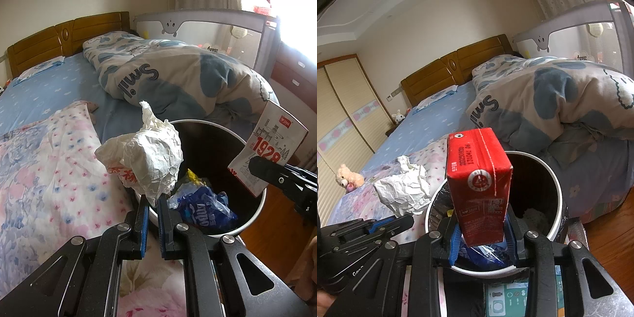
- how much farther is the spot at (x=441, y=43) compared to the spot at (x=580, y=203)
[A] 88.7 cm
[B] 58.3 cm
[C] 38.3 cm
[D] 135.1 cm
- D
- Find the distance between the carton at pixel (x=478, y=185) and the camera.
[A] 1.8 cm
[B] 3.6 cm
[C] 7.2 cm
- C
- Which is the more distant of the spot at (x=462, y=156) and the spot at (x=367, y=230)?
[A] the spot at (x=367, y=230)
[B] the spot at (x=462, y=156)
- A
